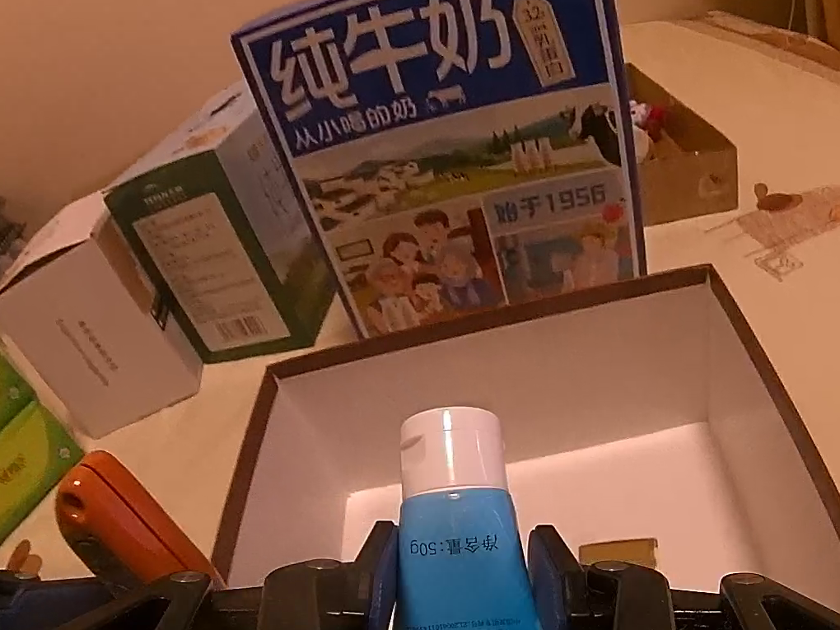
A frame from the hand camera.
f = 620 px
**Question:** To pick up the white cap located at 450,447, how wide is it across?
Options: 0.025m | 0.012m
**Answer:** 0.025m

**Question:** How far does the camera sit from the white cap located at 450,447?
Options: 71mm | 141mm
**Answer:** 141mm

